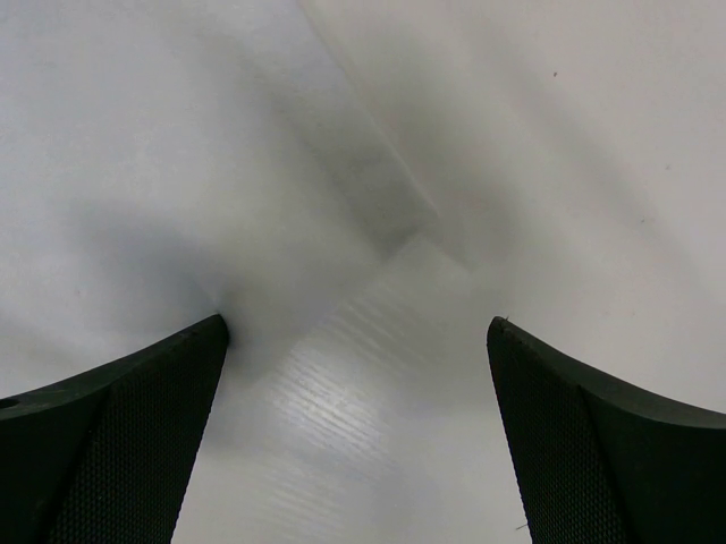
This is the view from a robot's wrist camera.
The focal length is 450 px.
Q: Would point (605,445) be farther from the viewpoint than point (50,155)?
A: No.
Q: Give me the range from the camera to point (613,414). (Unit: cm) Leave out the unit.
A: 7.1
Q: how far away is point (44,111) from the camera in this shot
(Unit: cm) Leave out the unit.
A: 11.7
